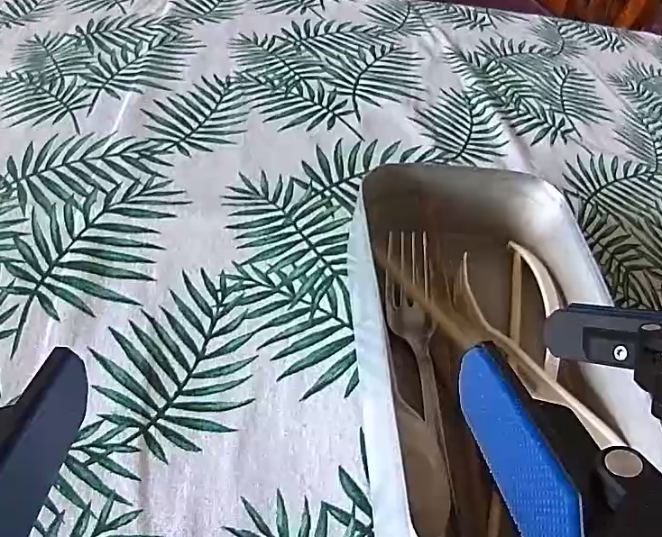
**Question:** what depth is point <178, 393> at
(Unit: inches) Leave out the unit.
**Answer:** 9.8

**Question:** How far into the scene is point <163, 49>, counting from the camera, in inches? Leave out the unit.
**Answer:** 17.6

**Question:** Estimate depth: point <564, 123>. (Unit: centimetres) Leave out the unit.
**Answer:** 45.9

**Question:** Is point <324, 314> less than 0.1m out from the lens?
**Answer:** Nope.

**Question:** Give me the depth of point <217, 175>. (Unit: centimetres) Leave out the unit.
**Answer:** 34.9

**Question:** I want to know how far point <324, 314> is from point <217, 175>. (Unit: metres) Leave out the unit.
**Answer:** 0.123

